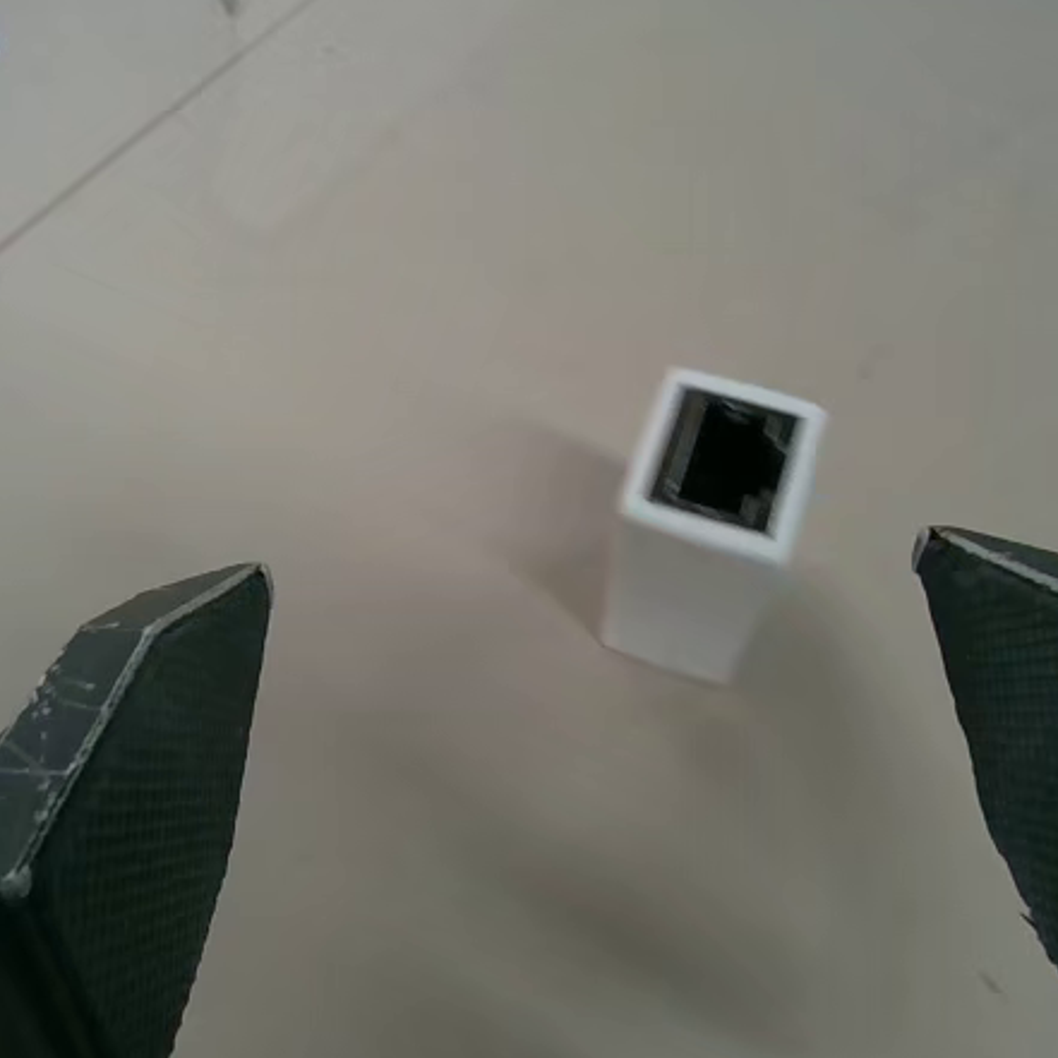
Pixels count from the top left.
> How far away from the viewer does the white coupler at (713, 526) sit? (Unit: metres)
Estimated at 0.101 metres.
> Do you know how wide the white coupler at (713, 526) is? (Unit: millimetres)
Maybe 20 millimetres.
